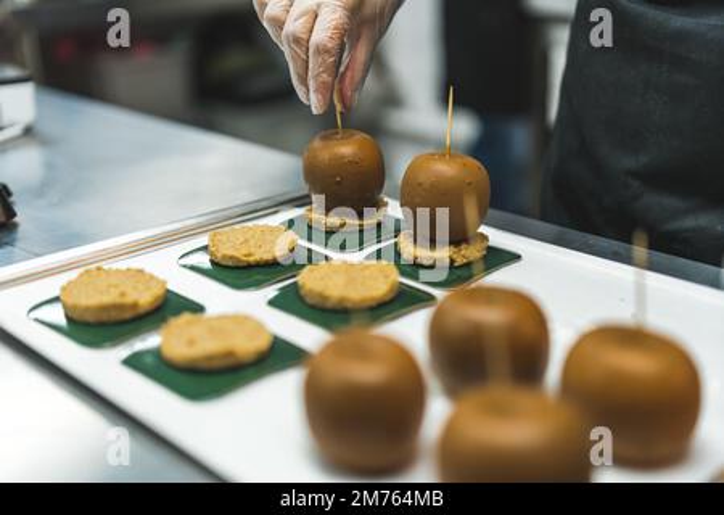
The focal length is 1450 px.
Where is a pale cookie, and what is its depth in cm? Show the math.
Position in the image: (213, 341)
Edge pixels: (161, 343), (272, 340)
Apparent size = sqrt((272 - 161)^2 + (343 - 340)^2) = 111 px
Physical size: about 5.3 cm
Distance from the camera = focal length * physical size / apparent size = 1450 * 5.3 / 111 = 69.2 cm
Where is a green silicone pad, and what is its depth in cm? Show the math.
Position in the image: (214, 379)
Edge pixels: (126, 366), (306, 356)
Apparent size = sqrt((306 - 126)^2 + (366 - 356)^2) = 180 px
Physical size: about 8.6 cm
Distance from the camera = focal length * physical size / apparent size = 1450 * 8.6 / 180 = 69.3 cm
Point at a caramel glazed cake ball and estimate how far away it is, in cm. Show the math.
Position in the image: (514, 438)
Edge pixels: (441, 436), (589, 441)
Apparent size = sqrt((589 - 441)^2 + (441 - 436)^2) = 148 px
Physical size: about 5.8 cm
Distance from the camera = focal length * physical size / apparent size = 1450 * 5.8 / 148 = 56.8 cm
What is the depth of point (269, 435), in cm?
64.3
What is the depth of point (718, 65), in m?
0.85
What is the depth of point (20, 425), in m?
0.67
